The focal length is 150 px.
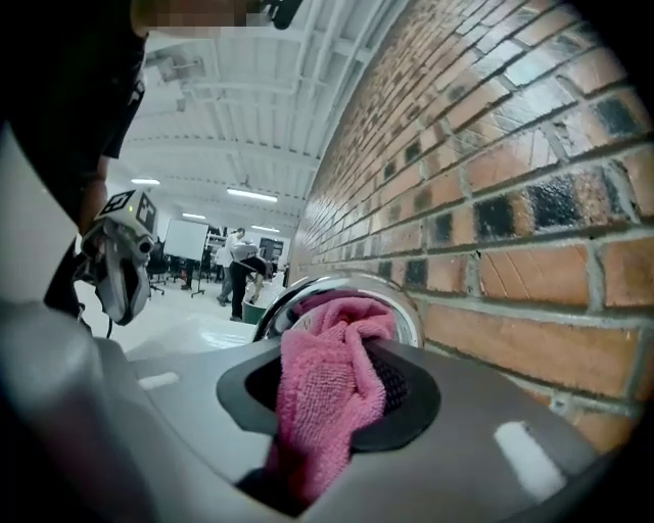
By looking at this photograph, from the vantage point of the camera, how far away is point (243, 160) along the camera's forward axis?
2.39 metres

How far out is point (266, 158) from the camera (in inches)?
85.39

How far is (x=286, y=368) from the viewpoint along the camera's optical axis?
62 mm

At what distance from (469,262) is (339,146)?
1.08 m

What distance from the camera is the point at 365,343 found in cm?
7.8

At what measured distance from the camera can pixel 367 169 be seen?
435 millimetres

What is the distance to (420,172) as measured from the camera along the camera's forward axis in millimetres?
223

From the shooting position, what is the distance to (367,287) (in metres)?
0.10

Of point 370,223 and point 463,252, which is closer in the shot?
point 463,252

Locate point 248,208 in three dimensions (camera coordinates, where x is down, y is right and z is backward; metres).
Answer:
(-1.358, -2.181, -3.812)

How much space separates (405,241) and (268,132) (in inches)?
102.57

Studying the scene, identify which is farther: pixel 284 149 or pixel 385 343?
pixel 284 149

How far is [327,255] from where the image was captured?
700 millimetres

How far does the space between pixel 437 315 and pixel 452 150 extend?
0.23 m

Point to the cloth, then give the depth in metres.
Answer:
(329, 383), 0.057 metres

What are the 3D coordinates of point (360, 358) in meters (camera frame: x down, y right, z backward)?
(0.049, 0.015, -0.068)

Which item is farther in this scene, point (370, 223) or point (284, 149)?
point (284, 149)

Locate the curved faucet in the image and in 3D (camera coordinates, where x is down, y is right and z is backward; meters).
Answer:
(296, 298), at (0.025, -0.020, -0.095)

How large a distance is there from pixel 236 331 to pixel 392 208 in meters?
0.58
